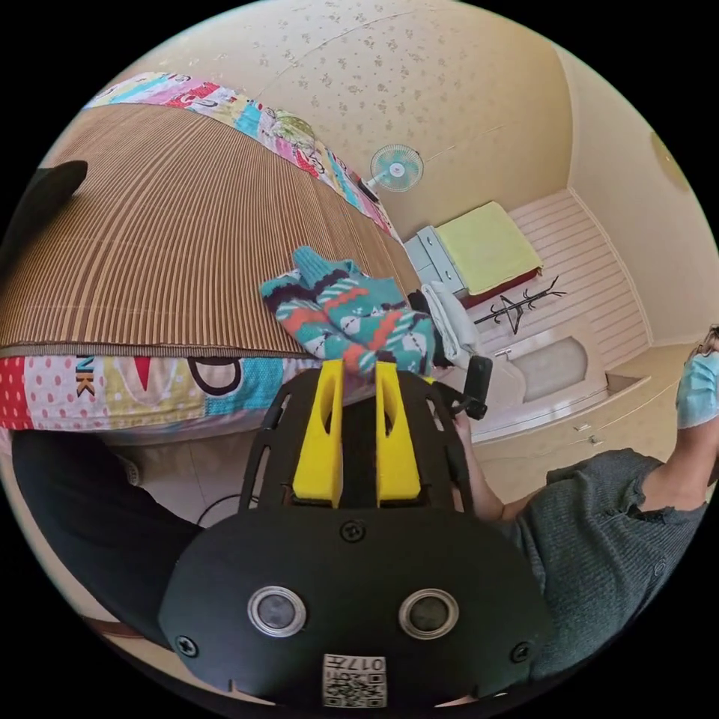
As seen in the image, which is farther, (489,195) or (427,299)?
(489,195)

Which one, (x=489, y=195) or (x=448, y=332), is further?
(x=489, y=195)

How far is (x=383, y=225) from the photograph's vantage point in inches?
51.19

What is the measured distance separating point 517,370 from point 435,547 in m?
3.14

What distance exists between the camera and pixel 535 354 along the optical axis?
2256 millimetres

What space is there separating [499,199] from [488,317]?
5.439 feet

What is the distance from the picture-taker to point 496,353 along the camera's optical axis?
8.287 ft

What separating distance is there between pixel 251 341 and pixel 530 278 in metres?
3.18

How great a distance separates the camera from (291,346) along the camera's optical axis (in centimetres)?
32.5

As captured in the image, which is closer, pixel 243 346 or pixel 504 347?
pixel 243 346

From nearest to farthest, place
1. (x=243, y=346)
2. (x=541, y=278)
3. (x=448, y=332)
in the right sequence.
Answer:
(x=243, y=346), (x=448, y=332), (x=541, y=278)

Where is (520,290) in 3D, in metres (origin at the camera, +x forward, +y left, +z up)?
(2.212, -2.085, 1.010)

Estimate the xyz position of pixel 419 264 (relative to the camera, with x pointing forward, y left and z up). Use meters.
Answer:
(2.450, -0.729, 1.310)

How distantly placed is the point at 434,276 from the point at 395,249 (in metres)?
1.35

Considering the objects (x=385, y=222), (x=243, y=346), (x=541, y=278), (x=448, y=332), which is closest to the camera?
(x=243, y=346)

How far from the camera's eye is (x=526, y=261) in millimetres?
1867

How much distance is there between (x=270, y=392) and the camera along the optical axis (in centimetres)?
28.9

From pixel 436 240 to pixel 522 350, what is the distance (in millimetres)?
1823

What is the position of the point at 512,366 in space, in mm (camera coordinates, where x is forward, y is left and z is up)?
(2431, -2025, 16)

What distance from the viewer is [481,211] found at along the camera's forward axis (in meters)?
2.01

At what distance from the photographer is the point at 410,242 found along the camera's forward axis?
2.46 meters

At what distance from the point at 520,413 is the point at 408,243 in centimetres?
276.3

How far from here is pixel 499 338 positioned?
248.3cm
